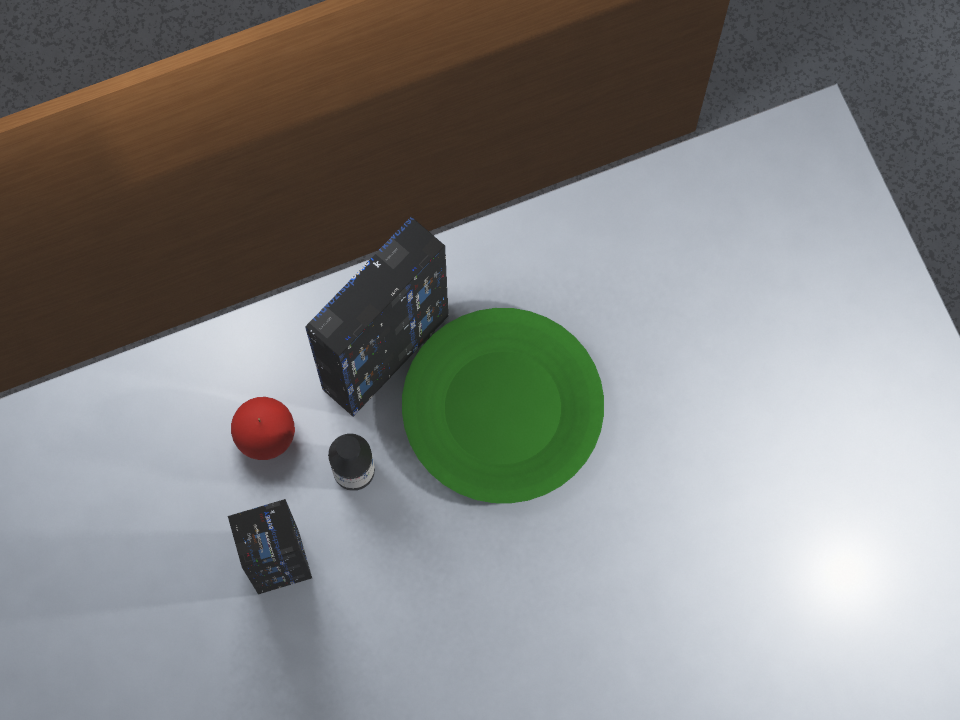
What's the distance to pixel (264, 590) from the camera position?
267 cm
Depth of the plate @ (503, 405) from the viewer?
275 cm
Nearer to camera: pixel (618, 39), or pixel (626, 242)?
pixel (626, 242)
